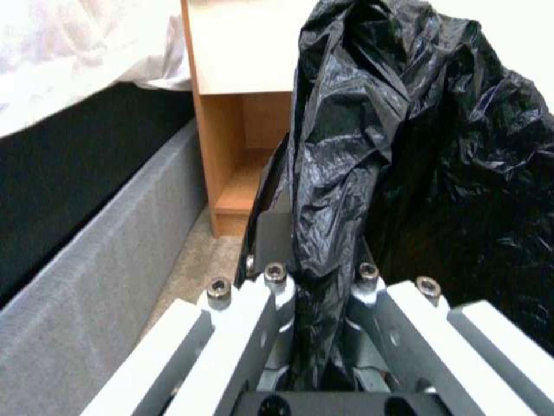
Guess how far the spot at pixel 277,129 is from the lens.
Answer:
92.2 centimetres.
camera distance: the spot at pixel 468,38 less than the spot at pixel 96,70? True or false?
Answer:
True.
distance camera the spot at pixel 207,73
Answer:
56.9 centimetres.
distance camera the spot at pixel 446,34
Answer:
14.3 centimetres.
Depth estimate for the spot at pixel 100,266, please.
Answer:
42.7 centimetres.
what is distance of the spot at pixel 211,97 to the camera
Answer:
64.8 centimetres.
